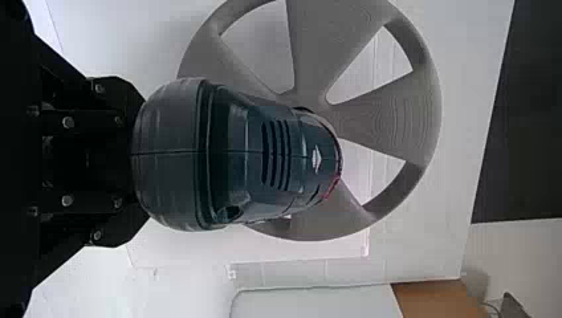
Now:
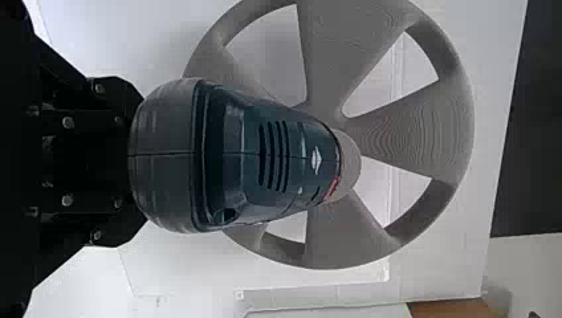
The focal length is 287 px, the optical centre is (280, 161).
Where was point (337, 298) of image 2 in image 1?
[325, 278]
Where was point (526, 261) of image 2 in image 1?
[504, 245]
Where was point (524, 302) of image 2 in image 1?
[499, 283]
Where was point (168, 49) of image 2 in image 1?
[166, 36]
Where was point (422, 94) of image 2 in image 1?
[396, 84]
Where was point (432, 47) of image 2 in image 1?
[407, 41]
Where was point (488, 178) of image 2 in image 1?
[471, 166]
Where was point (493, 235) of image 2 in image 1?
[475, 220]
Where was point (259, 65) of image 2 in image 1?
[251, 53]
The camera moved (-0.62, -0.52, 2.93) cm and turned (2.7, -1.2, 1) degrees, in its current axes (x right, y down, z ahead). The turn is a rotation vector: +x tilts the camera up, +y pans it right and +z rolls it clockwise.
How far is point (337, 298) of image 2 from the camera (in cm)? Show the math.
Same point in image 1: (325, 278)
Lens distortion: small
Corrected for the turn = (325, 278) rotated by (-2.7, 1.2, -1) degrees = (334, 294)
Disparity in y = 294 - 298 = -4 px, too small to triangulate
Depth ≈ 112.3 cm
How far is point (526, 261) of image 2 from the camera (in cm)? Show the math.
Same point in image 1: (504, 245)
Lens distortion: small
Corrected for the turn = (504, 245) rotated by (-2.7, 1.2, -1) degrees = (519, 257)
Disparity in x = 519 - 526 = -7 px, too small to triangulate
Depth ≈ 117.2 cm
